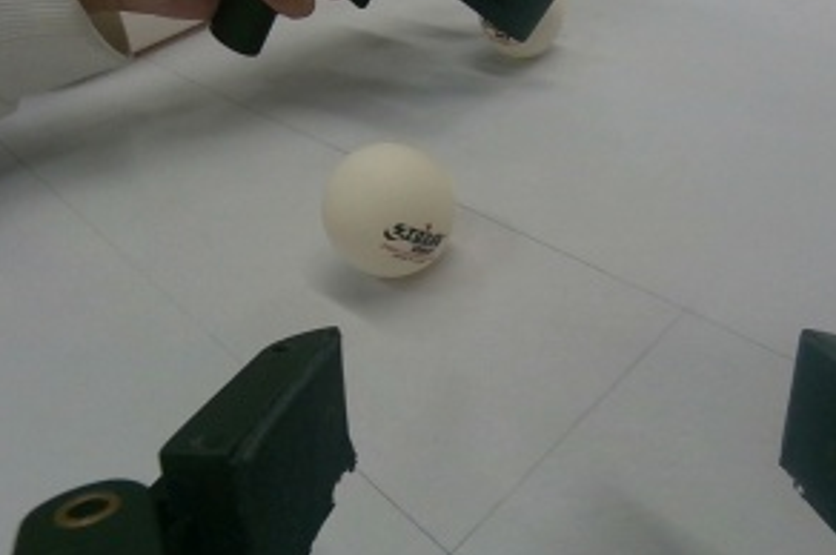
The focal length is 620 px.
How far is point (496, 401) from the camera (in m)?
0.162
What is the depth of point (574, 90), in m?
0.274
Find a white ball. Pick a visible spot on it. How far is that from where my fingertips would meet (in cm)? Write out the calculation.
Where the fingertips would meet: pixel (557, 373), depth ~ 11.2 cm
White ball: pixel (390, 195), depth ~ 17.5 cm
Forward = object depth - fingertip depth = 17.5 - 11.2 = 6.3 cm
Right of the fingertips ~ -4.2 cm
Down from the fingertips ~ -4.6 cm
Total distance = sqrt(forward**2 + right**2 + down**2) = sqrt(6.3**2 + (-4.2)**2 + (-4.6)**2) = 8.9 cm
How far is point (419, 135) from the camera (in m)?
0.264
